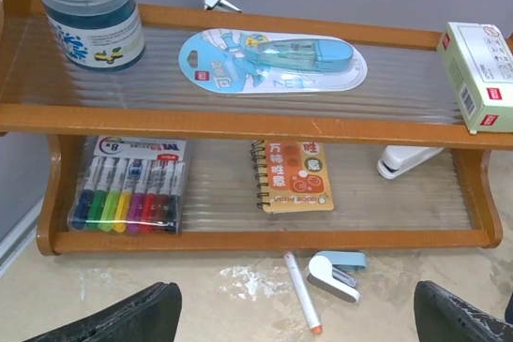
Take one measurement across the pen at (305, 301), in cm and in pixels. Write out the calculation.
Actual size ≈ 9.3 cm
Edge pixels: (287, 252), (318, 334)
Size in pixels = sqrt((318 - 287)^2 + (334 - 252)^2) = 88 px
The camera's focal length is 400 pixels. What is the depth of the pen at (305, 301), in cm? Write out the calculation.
Distance from the camera = focal length * actual size / size in pixels = 400 * 9.3 / 88 = 42.3 cm
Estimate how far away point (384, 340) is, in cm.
43.9
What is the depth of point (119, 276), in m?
0.41
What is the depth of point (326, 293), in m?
0.45
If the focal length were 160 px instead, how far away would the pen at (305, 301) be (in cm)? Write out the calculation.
Distance from the camera = focal length * actual size / size in pixels = 160 * 9.3 / 88 = 16.9 cm
